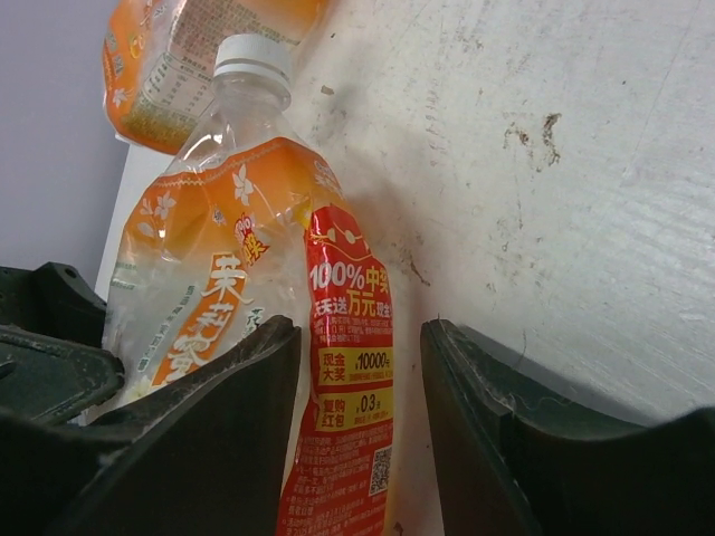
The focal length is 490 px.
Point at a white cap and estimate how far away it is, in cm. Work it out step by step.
Position in the image: (251, 55)
Edge pixels: (218, 51), (290, 66)
Apparent span = sqrt((290 - 218)^2 + (66 - 51)^2) = 74 px
Actual span: about 2.7 cm
Depth = focal length * actual span / apparent span = 490 * 2.7 / 74 = 17.9 cm
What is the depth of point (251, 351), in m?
0.110
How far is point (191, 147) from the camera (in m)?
0.185
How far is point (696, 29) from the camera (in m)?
0.107
